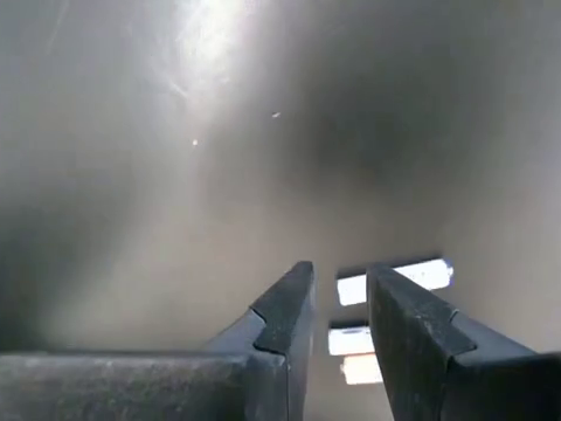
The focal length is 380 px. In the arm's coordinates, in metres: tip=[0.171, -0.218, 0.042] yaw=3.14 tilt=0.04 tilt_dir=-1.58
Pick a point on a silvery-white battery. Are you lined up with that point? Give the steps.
Silvery-white battery: pixel (431, 273)
Where the gripper would land: (330, 235)
Gap right in the image ≈ 0.039 m
Gap up in the image ≈ -0.014 m
Image right, in the arm's axes = (cos(yaw), sin(yaw)) = (cos(3.14), sin(3.14)) = (-1.000, 0.002)
Image up, in the arm's axes = (-sin(yaw), cos(yaw)) = (-0.002, -1.000)
Move = gap right * image right + gap up * image up = 0.039 * (-1.000, 0.002) + (-0.014) * (-0.002, -1.000) = (-0.039, 0.014) m
Goal = tip + move = (0.171, -0.218) + (-0.039, 0.014) = (0.132, -0.204) m
Distance to move = sqrt((-0.039)^2 + 0.014^2) = 0.041 m
Lined up (within 0.02 m)? 0.041 >= 0.02, so no
